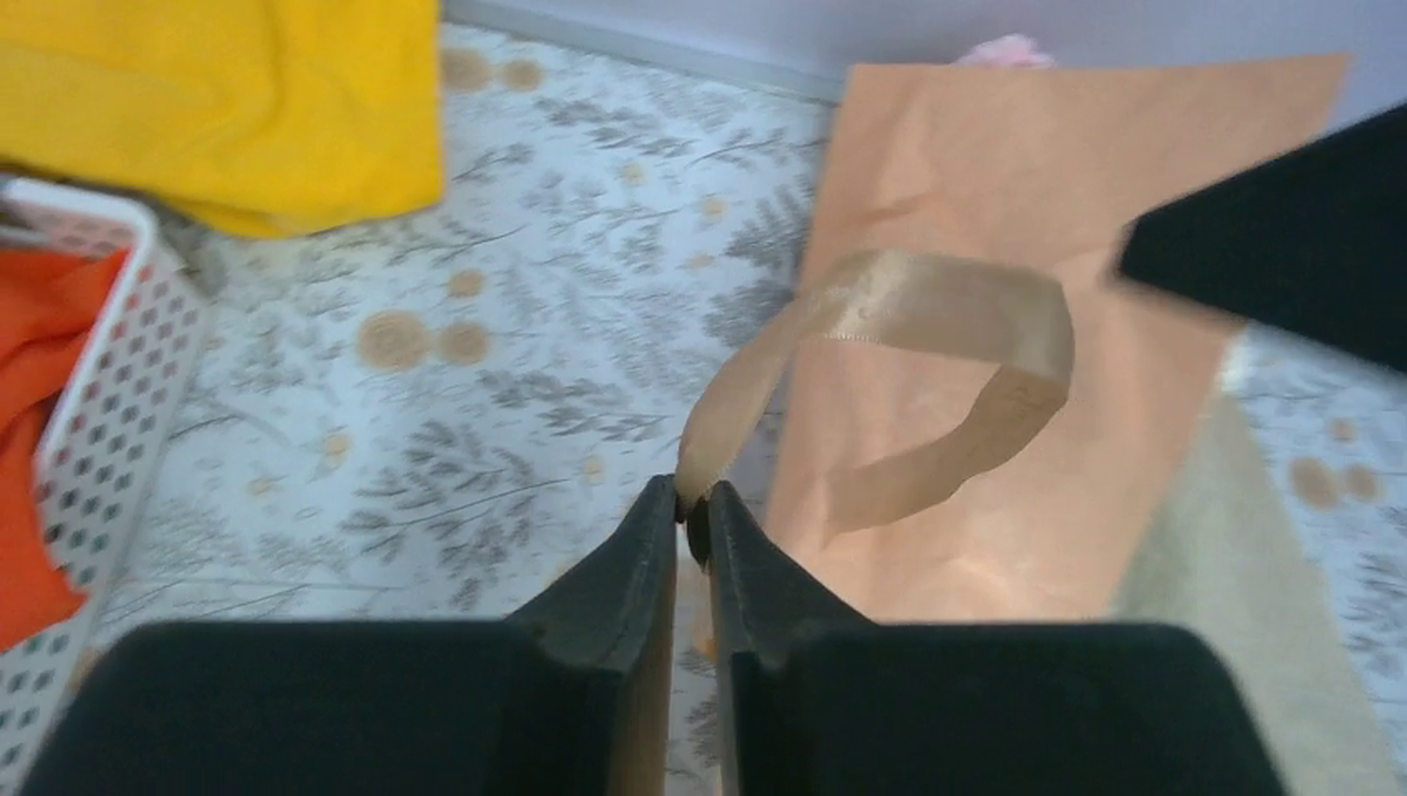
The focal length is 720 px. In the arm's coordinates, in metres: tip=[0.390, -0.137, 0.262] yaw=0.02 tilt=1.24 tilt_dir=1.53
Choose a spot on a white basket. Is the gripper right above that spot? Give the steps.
White basket: at (110, 423)
Where the gripper would land: (614, 606)
Gap right in the picture ≈ -0.235 m
Gap up in the picture ≈ 0.070 m
Picture right, in the arm's axes = (cos(yaw), sin(yaw)) = (cos(0.02), sin(0.02)) = (1.000, 0.020)
Picture up, in the arm's axes = (-sin(yaw), cos(yaw)) = (-0.020, 1.000)
Move = gap right · picture right + gap up · picture up = -0.235 · (1.000, 0.020) + 0.070 · (-0.020, 1.000) = (-0.236, 0.065) m
New position = tip + move = (0.390, -0.137) + (-0.236, 0.065) = (0.154, -0.072) m
Distance to move = √((-0.236)² + 0.065²) = 0.245 m
Lined up (within 0.02 m)? 0.245 ≥ 0.02, so no
